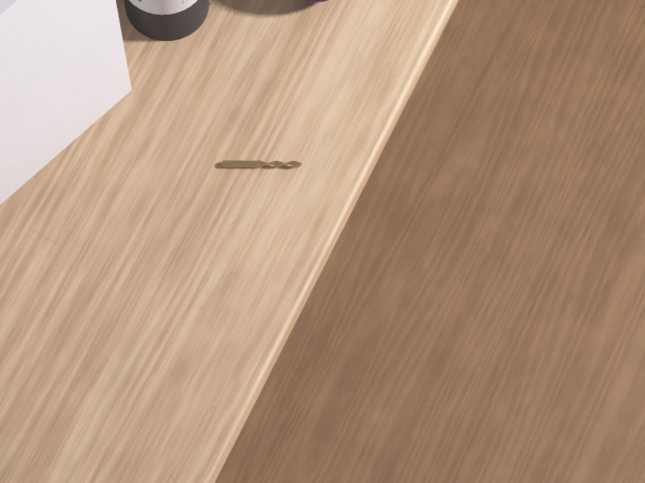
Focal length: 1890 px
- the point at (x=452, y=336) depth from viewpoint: 7.0 feet
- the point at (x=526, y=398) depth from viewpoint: 6.9 feet
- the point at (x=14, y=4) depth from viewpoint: 3.6 feet
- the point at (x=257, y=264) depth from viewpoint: 4.2 feet
